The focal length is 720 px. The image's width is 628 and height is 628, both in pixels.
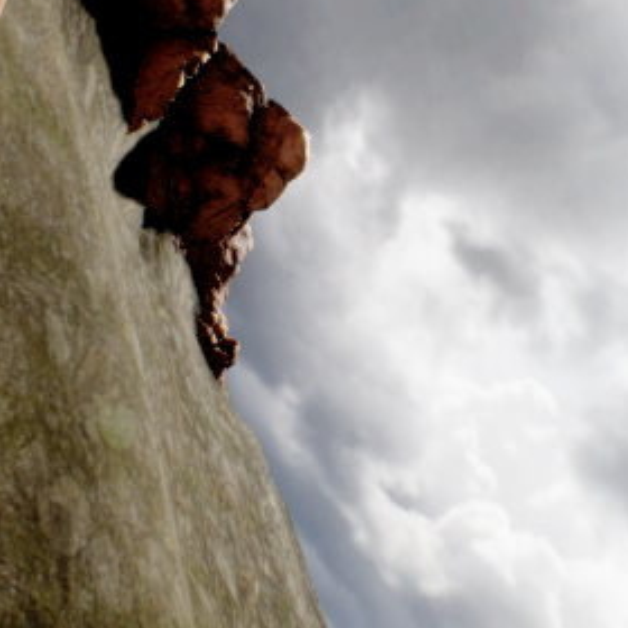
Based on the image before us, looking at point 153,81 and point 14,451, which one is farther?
point 153,81

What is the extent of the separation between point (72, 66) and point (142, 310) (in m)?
7.93

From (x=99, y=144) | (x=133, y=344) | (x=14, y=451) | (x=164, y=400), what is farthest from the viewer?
(x=164, y=400)

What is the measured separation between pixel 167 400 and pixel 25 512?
1227 centimetres

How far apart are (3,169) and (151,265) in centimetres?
1426

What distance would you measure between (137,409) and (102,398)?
185 centimetres

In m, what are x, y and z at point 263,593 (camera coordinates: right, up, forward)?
(-1.70, -9.75, 27.93)

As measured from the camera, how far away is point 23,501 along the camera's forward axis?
1229 cm

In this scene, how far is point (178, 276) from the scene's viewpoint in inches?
1225

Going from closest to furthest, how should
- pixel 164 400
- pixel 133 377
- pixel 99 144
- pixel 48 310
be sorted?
pixel 48 310 → pixel 133 377 → pixel 99 144 → pixel 164 400

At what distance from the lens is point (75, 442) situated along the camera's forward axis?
1399 centimetres

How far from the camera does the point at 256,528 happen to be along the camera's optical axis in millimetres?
30119

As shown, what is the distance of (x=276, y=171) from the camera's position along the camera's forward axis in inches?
1329

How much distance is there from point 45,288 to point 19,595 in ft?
17.8

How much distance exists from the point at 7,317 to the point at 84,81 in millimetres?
10077

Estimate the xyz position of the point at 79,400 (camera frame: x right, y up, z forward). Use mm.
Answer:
(-4414, -1486, 14602)

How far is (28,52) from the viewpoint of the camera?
15554 millimetres

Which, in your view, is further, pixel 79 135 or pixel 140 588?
pixel 79 135

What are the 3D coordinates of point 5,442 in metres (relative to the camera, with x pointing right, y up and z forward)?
(-4.82, -1.89, 12.32)

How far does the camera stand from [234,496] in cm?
2882

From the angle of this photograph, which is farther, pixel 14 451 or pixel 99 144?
pixel 99 144

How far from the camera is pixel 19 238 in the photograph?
13.8 metres

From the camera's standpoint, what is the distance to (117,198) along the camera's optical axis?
82.5ft
